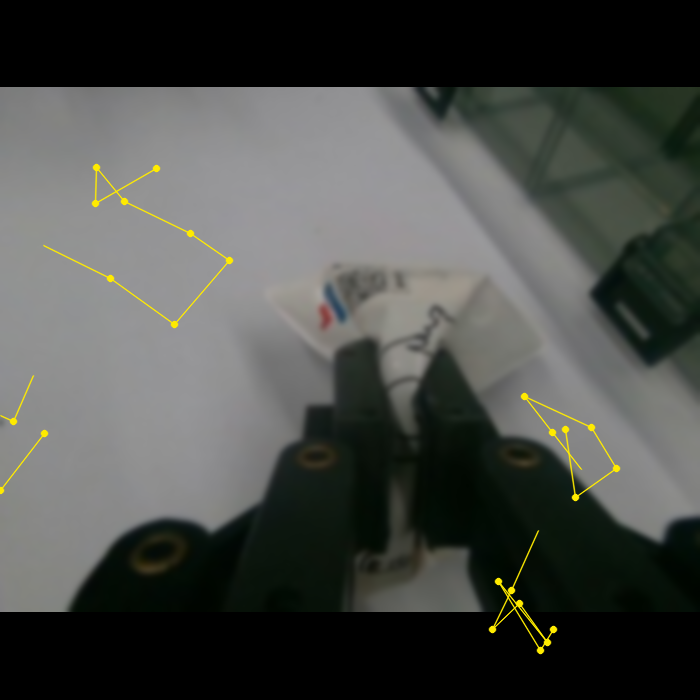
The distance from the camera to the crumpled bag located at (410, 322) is 9 cm.
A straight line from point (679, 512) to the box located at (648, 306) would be 5 cm long.
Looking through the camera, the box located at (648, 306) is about 12 cm away.
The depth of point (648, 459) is 12 cm.
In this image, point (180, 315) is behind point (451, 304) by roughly 4 cm.
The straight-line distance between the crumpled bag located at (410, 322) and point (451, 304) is 1 cm.
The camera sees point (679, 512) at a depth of 11 cm.
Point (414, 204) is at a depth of 17 cm.
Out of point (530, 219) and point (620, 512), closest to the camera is point (620, 512).
